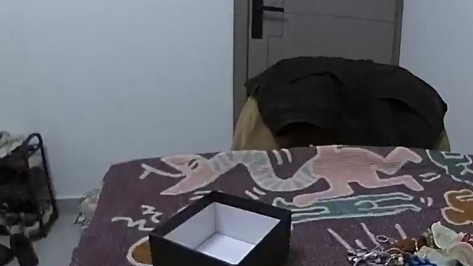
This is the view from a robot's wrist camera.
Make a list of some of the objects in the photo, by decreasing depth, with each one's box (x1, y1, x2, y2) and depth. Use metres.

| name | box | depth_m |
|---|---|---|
| black jacket | [246, 57, 447, 149] | 0.831 |
| clear plastic bag | [75, 187, 102, 227] | 0.581 |

